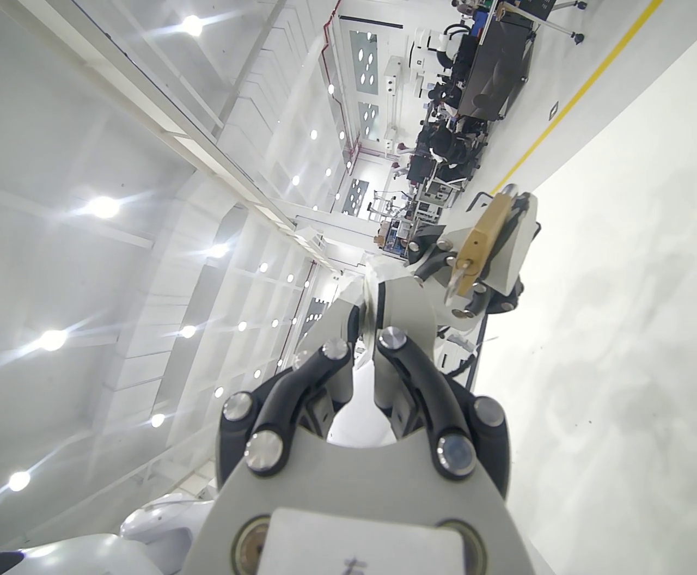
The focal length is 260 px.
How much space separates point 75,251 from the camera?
2777 millimetres

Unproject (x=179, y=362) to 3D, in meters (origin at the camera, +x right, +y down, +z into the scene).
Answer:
(-3.211, 1.700, 4.681)

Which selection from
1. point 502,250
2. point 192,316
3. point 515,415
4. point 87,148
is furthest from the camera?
point 192,316

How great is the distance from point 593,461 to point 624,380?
0.09 meters

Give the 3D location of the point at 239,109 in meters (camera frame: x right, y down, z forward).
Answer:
(-1.818, -2.601, 4.108)

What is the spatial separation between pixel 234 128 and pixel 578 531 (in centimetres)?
500.7

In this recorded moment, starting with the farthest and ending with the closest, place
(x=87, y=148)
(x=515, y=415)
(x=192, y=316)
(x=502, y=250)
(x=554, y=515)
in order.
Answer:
(x=192, y=316) > (x=87, y=148) > (x=515, y=415) > (x=554, y=515) > (x=502, y=250)

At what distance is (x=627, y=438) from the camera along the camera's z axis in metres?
0.22

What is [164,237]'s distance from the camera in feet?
12.43

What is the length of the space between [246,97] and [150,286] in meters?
3.33

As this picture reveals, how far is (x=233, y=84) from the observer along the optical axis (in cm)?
411.0

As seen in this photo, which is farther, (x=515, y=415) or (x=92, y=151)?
(x=92, y=151)

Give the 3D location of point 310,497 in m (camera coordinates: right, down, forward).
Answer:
(-0.010, 0.056, 0.062)

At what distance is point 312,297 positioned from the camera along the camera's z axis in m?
7.64

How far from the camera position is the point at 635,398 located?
0.23 m

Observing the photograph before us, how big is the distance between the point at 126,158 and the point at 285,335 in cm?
561.2

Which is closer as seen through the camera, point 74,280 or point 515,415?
point 515,415

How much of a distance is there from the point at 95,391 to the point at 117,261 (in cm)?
207.9

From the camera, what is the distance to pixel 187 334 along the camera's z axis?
467.1cm

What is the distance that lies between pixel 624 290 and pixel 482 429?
0.33 m

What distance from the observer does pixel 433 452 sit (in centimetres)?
6.9

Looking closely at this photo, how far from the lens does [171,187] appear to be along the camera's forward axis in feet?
12.43

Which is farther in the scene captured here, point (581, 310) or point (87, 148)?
point (87, 148)
